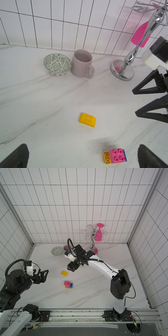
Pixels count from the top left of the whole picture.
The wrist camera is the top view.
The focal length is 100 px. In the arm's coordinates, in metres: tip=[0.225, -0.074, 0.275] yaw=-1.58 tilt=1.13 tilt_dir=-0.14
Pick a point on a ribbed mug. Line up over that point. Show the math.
Ribbed mug: pixel (82, 63)
Where the gripper would land: (60, 166)
Offset right in the image ≈ 0.040 m
Offset up in the image ≈ 0.340 m
Image right, in the arm's axes = (cos(yaw), sin(yaw)) = (cos(-1.58), sin(-1.58)) = (-0.009, -1.000)
Image up, in the arm's axes = (-sin(yaw), cos(yaw)) = (1.000, -0.009)
Move = offset right * image right + offset up * image up = 0.040 * (-0.009, -1.000) + 0.340 * (1.000, -0.009) = (0.340, -0.043) m
New position = tip + move = (0.225, -0.074) + (0.340, -0.043) = (0.565, -0.117) m
Length of the move = sqrt(0.340^2 + (-0.043)^2) = 0.343 m
Lined up already (within 0.02 m)? 0.343 >= 0.02, so no
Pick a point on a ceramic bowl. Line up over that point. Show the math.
Ceramic bowl: pixel (57, 64)
Where the gripper would land: (60, 166)
Offset right in the image ≈ -0.064 m
Offset up in the image ≈ 0.373 m
Image right, in the arm's axes = (cos(yaw), sin(yaw)) = (cos(-1.58), sin(-1.58)) = (-0.009, -1.000)
Image up, in the arm's axes = (-sin(yaw), cos(yaw)) = (1.000, -0.009)
Move = offset right * image right + offset up * image up = -0.064 * (-0.009, -1.000) + 0.373 * (1.000, -0.009) = (0.374, 0.061) m
New position = tip + move = (0.225, -0.074) + (0.374, 0.061) = (0.599, -0.013) m
Length of the move = sqrt(0.374^2 + 0.061^2) = 0.379 m
Lined up already (within 0.02 m)? 0.379 >= 0.02, so no
